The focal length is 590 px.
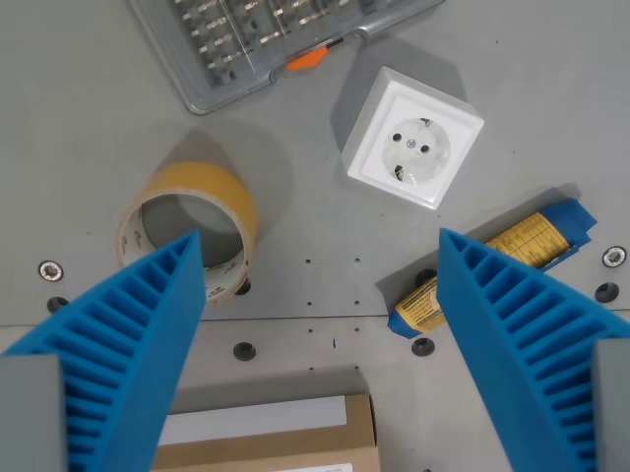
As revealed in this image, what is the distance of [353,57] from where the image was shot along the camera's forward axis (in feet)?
1.221

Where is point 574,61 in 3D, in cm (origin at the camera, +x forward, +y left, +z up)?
(37.6, -16.0, 11.3)

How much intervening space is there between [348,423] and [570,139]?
0.258 m

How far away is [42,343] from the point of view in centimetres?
9.8

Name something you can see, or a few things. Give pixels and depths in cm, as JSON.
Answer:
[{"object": "grey metal bench", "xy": [79, 147], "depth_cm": 39.5}, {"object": "square white plastic socket", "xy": [412, 138], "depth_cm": 36.2}]

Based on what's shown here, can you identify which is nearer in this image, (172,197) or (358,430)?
(172,197)

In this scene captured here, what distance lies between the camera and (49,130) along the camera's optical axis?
1.277ft

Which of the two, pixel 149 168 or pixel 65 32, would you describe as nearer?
pixel 65 32

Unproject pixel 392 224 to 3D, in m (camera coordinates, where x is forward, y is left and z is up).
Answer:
(0.424, -0.053, 0.012)

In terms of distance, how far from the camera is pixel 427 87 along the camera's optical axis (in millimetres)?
375

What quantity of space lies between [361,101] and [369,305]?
0.509 ft

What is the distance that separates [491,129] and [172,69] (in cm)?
20.7

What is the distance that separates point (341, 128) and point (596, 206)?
18.8 cm

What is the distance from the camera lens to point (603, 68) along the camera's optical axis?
0.378 m

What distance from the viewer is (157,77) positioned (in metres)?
0.375

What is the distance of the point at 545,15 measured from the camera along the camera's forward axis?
363 mm

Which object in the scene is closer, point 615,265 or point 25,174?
point 25,174

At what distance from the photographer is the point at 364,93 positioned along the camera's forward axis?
38.2cm
